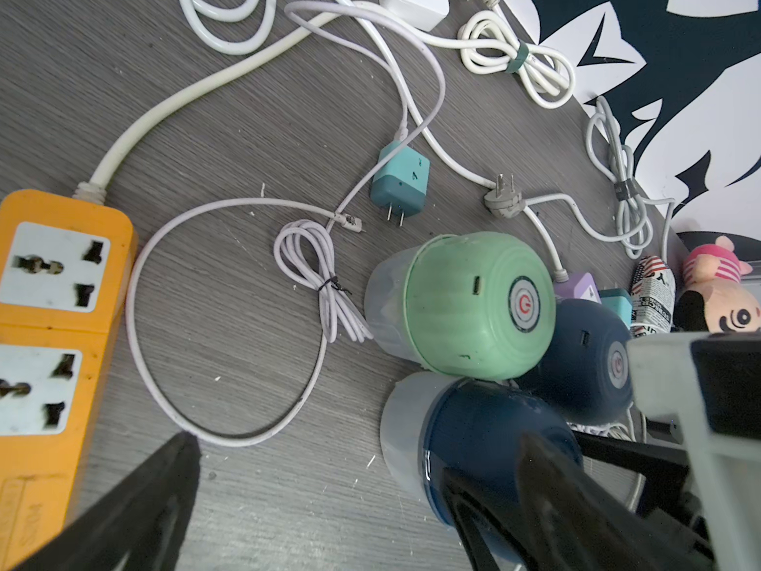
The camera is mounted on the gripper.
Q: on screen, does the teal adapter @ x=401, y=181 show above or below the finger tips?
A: above
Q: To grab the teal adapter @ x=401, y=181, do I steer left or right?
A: right
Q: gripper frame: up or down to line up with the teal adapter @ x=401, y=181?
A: up
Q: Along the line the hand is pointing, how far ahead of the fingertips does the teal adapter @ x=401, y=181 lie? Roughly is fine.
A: 19 centimeters
